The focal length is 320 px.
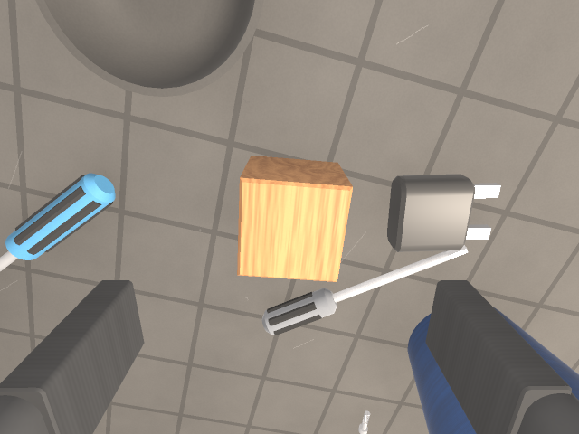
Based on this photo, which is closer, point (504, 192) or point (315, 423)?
point (504, 192)

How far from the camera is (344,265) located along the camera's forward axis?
183mm

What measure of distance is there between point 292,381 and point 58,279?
15.7cm

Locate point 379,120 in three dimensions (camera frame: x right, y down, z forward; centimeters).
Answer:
(4.2, -4.5, 15.3)

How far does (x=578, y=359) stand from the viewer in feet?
0.690

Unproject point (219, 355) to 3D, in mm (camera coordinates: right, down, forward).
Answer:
(-45, 89, 208)

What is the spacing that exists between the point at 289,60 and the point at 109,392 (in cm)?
13.9

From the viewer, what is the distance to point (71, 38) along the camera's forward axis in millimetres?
117

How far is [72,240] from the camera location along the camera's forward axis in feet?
0.578

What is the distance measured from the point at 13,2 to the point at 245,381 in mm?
231

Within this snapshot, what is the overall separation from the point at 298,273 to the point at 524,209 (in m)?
0.127

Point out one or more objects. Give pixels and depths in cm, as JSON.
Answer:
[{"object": "screwdriver", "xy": [327, 300], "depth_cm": 17.5}, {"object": "plug", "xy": [435, 212], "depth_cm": 15.0}, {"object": "bolt", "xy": [365, 423], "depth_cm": 22.6}, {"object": "cube", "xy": [292, 218], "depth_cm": 12.5}]

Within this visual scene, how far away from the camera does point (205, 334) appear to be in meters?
0.202

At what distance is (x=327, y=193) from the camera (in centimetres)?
12.2

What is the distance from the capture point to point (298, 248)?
0.428 ft

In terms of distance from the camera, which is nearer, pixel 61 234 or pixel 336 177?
pixel 336 177

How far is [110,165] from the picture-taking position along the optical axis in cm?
16.0
